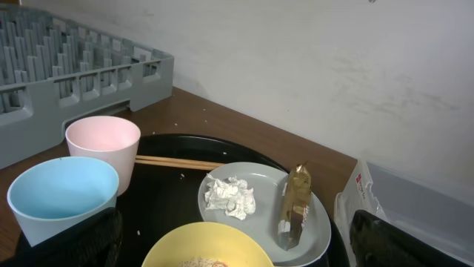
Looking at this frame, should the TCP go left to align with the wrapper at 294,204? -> No
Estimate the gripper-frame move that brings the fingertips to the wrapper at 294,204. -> Right: 77 mm, then down: 144 mm, then forward: 176 mm
